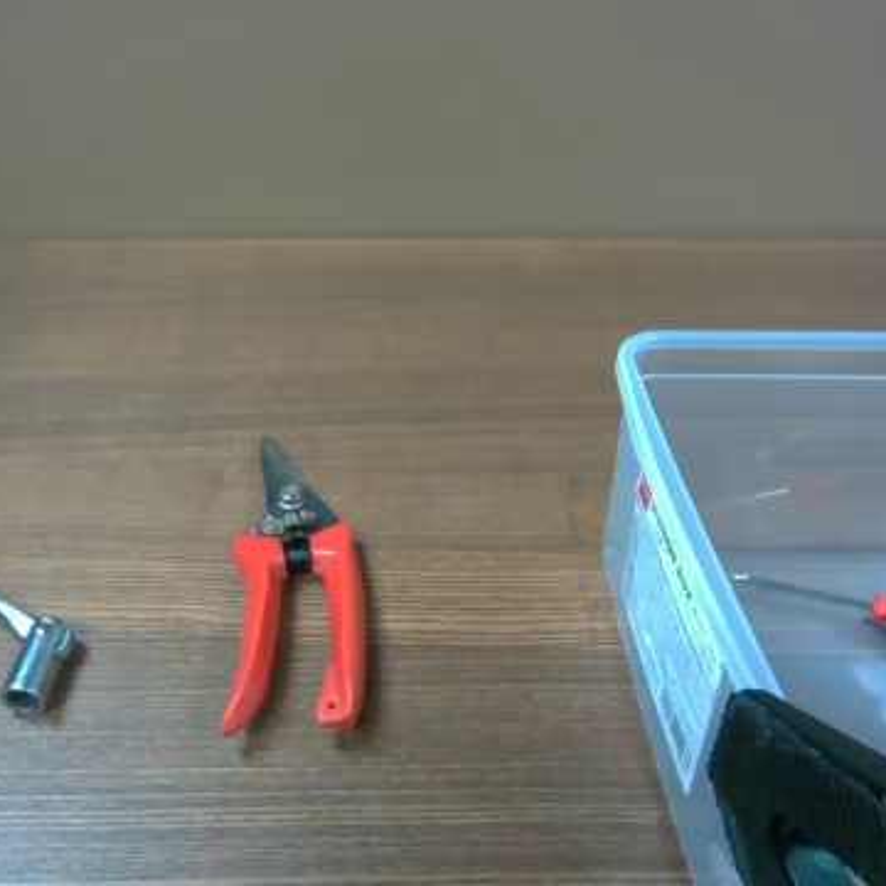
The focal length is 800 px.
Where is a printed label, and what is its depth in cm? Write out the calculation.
Location: (678, 648)
Edges: (637, 489), (702, 742)
Size in pixels = sqrt((702 - 637)^2 + (742 - 489)^2) = 261 px
Real size: about 7.3 cm
Distance from the camera = focal length * real size / size in pixels = 800 * 7.3 / 261 = 22.4 cm
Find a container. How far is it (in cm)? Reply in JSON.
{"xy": [847, 463], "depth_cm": 30.8}
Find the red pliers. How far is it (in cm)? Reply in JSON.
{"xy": [301, 542], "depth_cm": 33.8}
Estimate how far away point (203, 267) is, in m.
0.581
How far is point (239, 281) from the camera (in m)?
0.560
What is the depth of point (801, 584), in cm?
32.2
